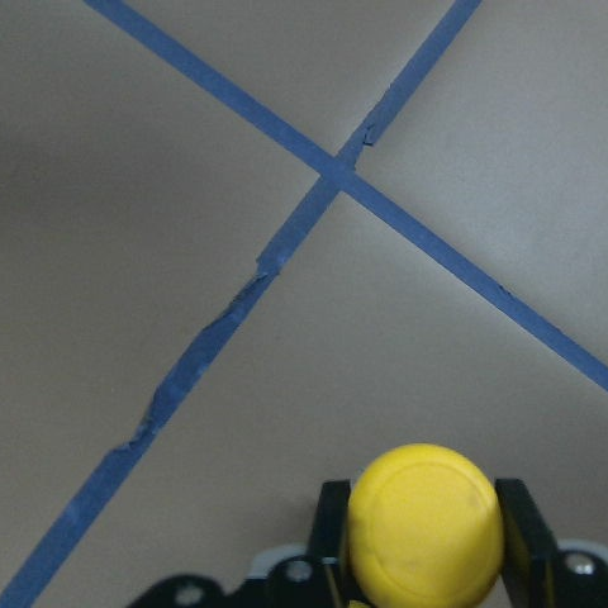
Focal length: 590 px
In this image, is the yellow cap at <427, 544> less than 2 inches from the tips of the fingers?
Yes

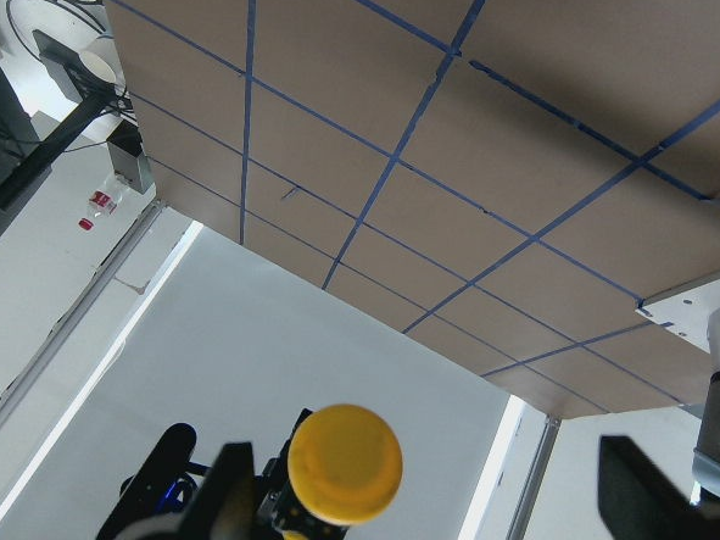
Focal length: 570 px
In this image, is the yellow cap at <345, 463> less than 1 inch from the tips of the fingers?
No

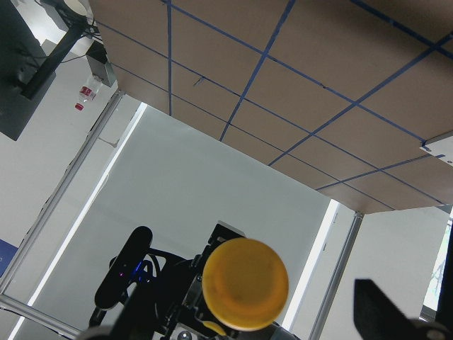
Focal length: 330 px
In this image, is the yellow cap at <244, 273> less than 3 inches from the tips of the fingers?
Yes

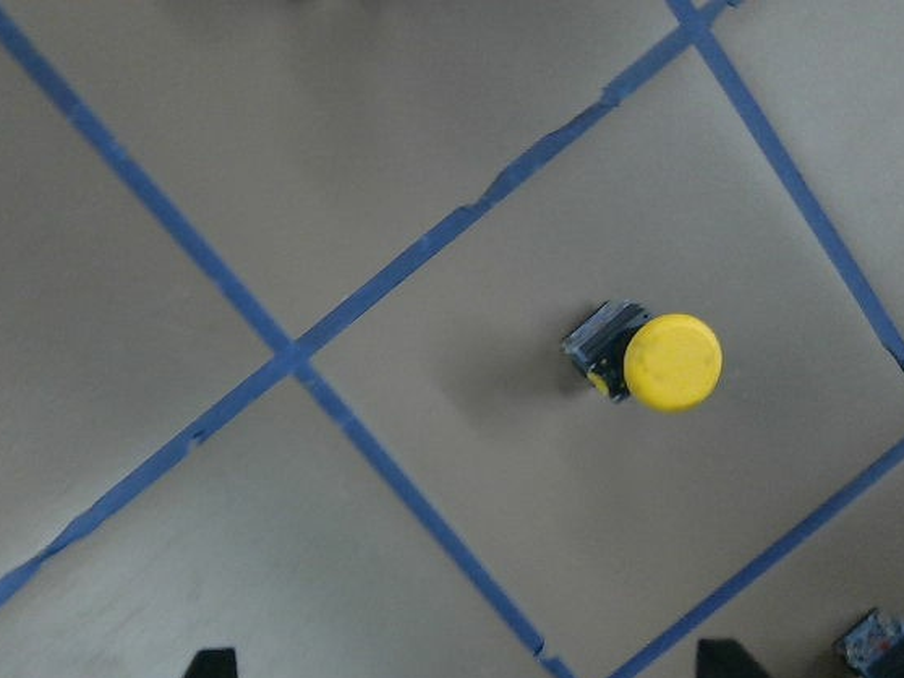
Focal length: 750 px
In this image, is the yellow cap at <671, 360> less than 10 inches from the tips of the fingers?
Yes

